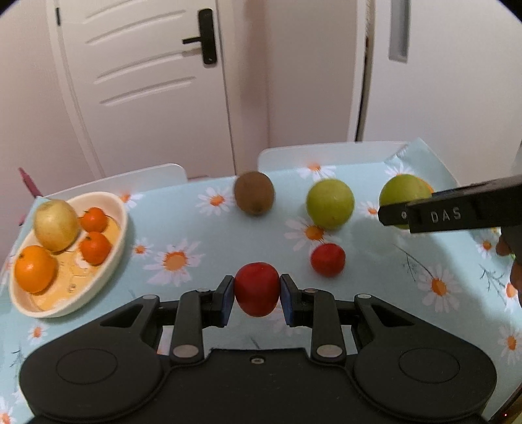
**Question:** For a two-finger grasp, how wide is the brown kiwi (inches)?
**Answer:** 1.9 in or so.

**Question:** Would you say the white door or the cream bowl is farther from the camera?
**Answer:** It would be the white door.

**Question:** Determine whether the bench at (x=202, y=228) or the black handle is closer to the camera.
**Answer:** Should be the bench.

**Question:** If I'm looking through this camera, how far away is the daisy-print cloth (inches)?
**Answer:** The camera is 11.5 in from the daisy-print cloth.

